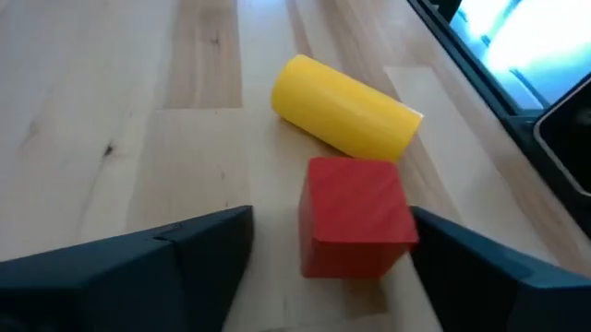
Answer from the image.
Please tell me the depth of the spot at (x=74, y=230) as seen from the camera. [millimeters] 103
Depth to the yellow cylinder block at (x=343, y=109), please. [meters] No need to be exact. 0.12
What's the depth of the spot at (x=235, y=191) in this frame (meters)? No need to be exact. 0.12
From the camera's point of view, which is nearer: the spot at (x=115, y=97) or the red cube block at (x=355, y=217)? red cube block at (x=355, y=217)
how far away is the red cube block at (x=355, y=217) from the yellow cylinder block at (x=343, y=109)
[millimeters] 51
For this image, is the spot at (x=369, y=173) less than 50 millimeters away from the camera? no
